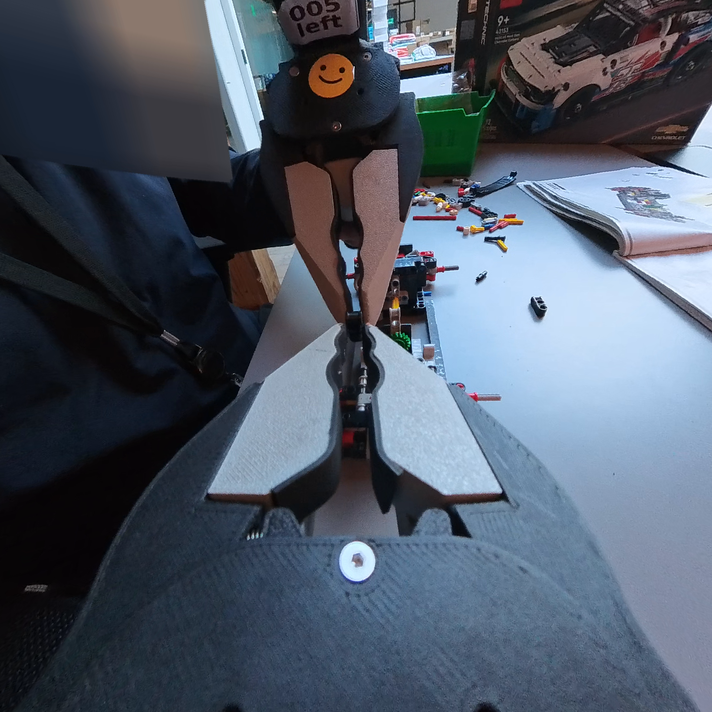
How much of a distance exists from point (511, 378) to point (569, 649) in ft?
0.684

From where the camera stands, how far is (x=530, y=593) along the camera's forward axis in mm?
46

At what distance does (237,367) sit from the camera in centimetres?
32.0

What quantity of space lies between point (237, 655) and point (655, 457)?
0.235m

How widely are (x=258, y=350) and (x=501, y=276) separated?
26.7 cm

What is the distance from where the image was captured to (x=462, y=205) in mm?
465

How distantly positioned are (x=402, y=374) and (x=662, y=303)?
1.015 feet

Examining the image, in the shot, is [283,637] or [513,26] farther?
[513,26]

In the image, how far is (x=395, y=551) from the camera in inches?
2.01

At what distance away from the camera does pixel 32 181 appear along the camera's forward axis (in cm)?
19.9

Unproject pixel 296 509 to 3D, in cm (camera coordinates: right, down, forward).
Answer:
(-1.4, 3.5, 6.8)

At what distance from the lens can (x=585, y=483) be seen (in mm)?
170

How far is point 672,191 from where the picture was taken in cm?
39.4

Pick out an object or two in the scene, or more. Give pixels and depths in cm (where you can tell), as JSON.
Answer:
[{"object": "small black plastic connector pin", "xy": [353, 323]}, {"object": "green plastic bin", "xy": [451, 134], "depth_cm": 52.7}, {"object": "green gear", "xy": [401, 340]}, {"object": "open instruction booklet", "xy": [635, 216], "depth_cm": 34.0}]

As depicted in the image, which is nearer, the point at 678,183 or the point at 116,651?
the point at 116,651

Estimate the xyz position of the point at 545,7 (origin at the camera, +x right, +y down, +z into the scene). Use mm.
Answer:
(341, -627, 537)

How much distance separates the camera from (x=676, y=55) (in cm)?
49.0

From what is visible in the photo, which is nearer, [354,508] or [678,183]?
[354,508]
